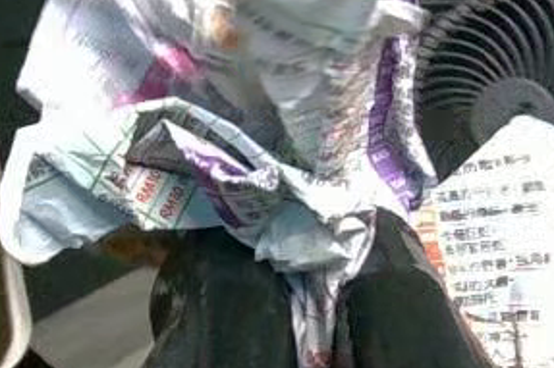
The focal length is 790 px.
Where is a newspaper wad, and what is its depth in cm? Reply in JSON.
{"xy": [230, 91], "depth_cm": 8.2}
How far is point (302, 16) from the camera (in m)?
0.07
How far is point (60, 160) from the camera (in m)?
0.08
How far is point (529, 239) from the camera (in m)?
0.11
